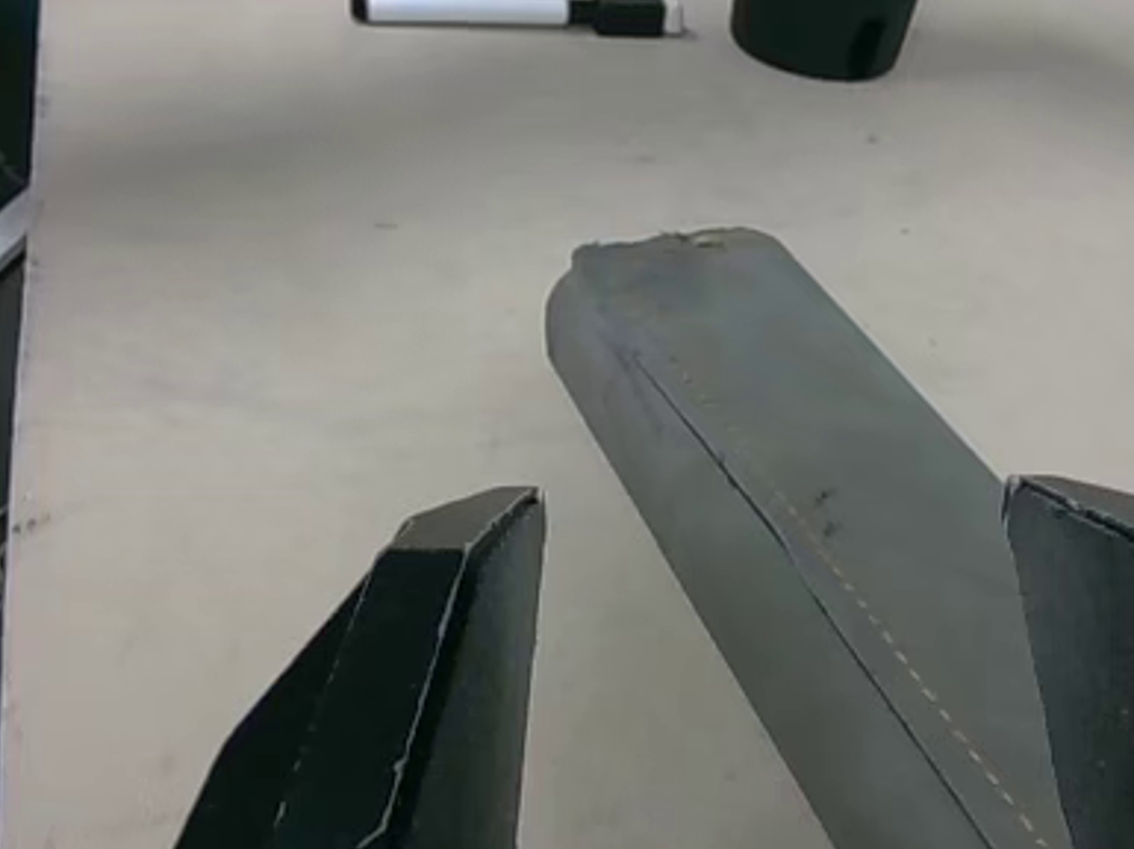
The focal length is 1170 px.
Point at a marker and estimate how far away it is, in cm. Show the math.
Position in the image: (614, 16)
Opposite edges: (351, 14), (681, 14)
Span in pixels = 681 − 351 = 330 px
Actual span ≈ 10.8 cm
Depth = focal length × actual span / span in pixels = 1170 × 10.8 / 330 = 38.3 cm
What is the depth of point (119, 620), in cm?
18.3
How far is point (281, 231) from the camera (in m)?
0.272
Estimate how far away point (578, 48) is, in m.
0.376
